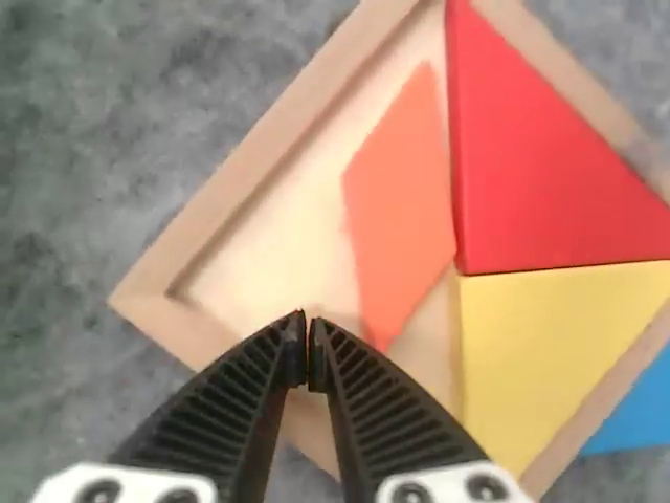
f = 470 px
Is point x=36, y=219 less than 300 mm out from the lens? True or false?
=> true
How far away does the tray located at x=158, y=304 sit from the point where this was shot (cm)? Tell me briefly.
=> The tray located at x=158, y=304 sits 11.4 cm from the camera.
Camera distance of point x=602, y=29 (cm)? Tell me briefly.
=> Along the camera's viewing axis, point x=602, y=29 is 13.0 cm out.
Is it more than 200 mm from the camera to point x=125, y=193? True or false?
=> false
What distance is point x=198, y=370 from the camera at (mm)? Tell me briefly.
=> The z-distance from the camera to point x=198, y=370 is 115 mm.
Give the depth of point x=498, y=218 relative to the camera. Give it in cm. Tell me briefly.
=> Along the camera's viewing axis, point x=498, y=218 is 11.9 cm out.
